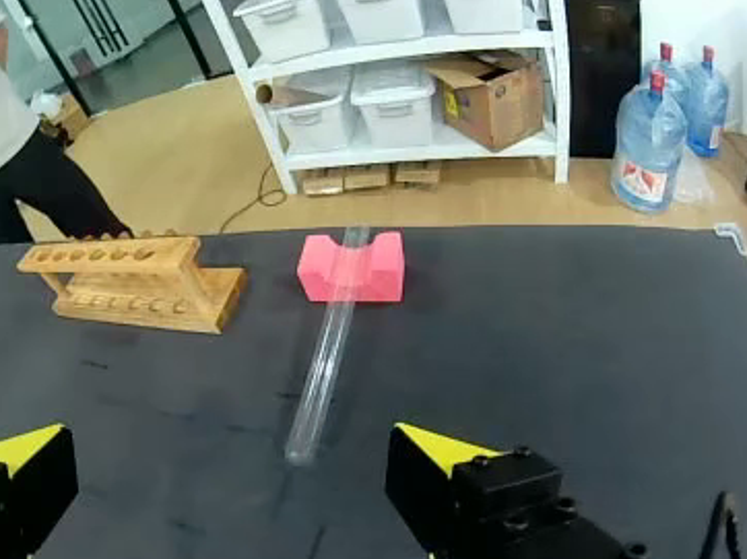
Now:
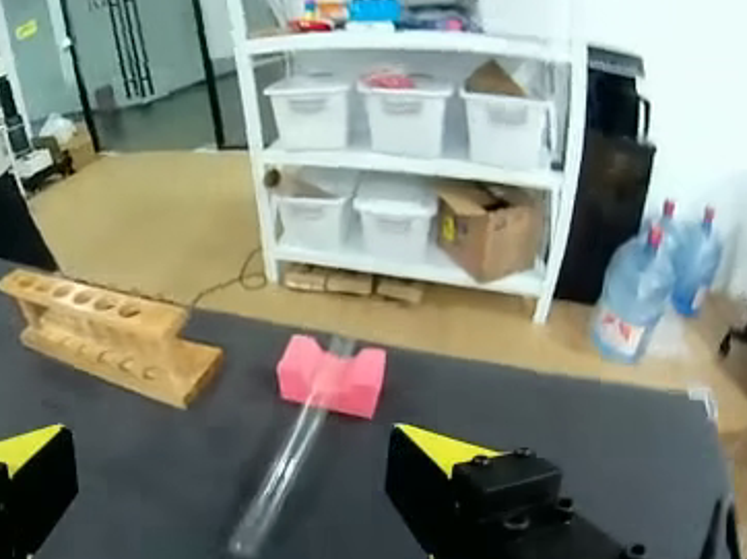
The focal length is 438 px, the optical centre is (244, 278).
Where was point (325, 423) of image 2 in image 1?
[354, 315]
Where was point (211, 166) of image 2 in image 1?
[203, 98]
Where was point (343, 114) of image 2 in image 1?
[318, 16]
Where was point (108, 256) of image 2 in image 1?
[126, 211]
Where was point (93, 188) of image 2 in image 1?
[95, 151]
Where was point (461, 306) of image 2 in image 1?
[481, 178]
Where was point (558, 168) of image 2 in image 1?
[545, 26]
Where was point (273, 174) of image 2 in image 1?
[264, 90]
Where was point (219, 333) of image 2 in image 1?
[242, 253]
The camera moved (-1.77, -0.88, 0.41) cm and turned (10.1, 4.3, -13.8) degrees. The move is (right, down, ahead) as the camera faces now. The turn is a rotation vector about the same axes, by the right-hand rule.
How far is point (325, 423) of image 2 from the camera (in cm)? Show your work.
In image 1: (354, 315)
Lens distortion: too large to triangulate
Depth by eye ≈ 33.1 cm
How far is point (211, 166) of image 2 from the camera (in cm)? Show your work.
In image 1: (203, 98)
Lens distortion: too large to triangulate
Depth by eye ≈ 337.7 cm
